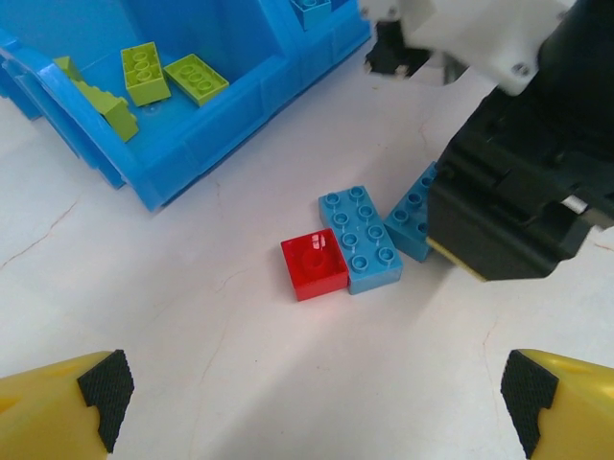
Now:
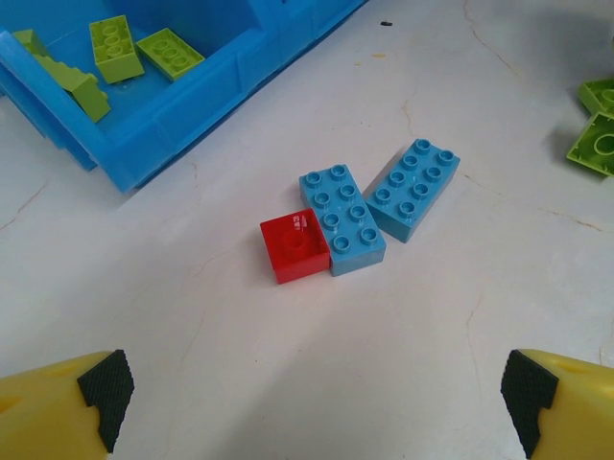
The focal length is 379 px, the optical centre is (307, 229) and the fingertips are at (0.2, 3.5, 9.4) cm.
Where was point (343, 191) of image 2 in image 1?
[362, 211]
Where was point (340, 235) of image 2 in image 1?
[358, 254]
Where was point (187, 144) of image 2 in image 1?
[211, 164]
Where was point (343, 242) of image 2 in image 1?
[362, 262]
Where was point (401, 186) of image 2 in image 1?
[418, 207]
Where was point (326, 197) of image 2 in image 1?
[345, 217]
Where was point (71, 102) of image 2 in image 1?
[105, 125]
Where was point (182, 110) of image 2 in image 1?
[208, 133]
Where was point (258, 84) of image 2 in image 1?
[279, 108]
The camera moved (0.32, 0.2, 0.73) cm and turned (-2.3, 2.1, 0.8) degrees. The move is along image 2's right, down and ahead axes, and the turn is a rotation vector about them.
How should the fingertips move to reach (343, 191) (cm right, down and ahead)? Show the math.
Same point in image 1: (362, 211)
Lens distortion: small
Corrected for the turn = (362, 211) rotated by (2.3, -2.1, -0.8) degrees = (348, 195)
Disparity in x = 348 − 343 = 5 px, too small to triangulate
Depth ≈ 22.8 cm
Right of the camera = (x − centre x) × depth / focal length = (343 − 307) × 22.8 / 379 = 2.2 cm
Down from the camera = (y − centre y) × depth / focal length = (191 − 229) × 22.8 / 379 = -2.3 cm
Offset = (right, down, depth) − fingertips = (2.2, -2.3, 22.8) − (0.2, 3.5, 9.4) = (2.0, -5.8, 13.4) cm
Between the fingers? no
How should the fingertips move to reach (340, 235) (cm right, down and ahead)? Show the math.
Same point in image 1: (358, 254)
Lens distortion: small
Corrected for the turn = (358, 254) rotated by (2.3, -2.1, -0.8) degrees = (344, 238)
Disparity in x = 344 − 340 = 4 px, too small to triangulate
Depth ≈ 20.7 cm
Right of the camera = (x − centre x) × depth / focal length = (340 − 307) × 20.7 / 379 = 1.8 cm
Down from the camera = (y − centre y) × depth / focal length = (235 − 229) × 20.7 / 379 = 0.3 cm
Offset = (right, down, depth) − fingertips = (1.8, 0.3, 20.7) − (0.2, 3.5, 9.4) = (1.6, -3.2, 11.3) cm
Between the fingers? no
